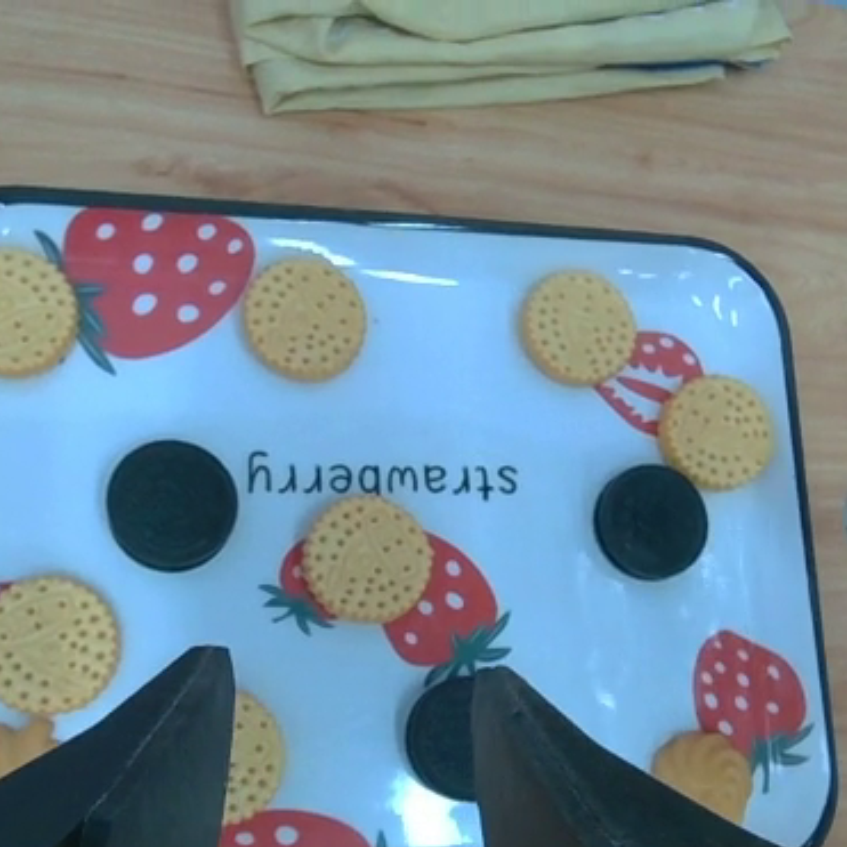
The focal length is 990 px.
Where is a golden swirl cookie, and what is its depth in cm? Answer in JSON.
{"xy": [704, 770], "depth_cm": 37.9}
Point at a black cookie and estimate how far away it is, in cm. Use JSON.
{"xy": [172, 489], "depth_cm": 35.8}
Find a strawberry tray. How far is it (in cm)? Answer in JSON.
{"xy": [441, 428], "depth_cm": 38.9}
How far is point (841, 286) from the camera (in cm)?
44.8
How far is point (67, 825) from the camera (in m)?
0.082
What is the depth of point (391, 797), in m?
0.361
